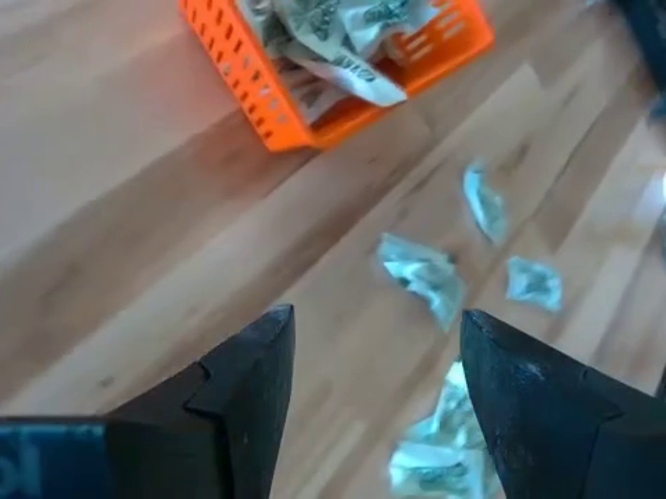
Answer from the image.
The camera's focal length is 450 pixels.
How far from the camera would you say the point at 305,150 is (centimetres)? 25.2 centimeters
the camera and the point at 659,125 less than 110 centimeters apart? Yes
Depth check: which is nearer the camera, the point at 161,45 or the point at 634,146? The point at 161,45
Depth check: which is nearer the camera, the point at 342,46 or the point at 389,142? The point at 342,46
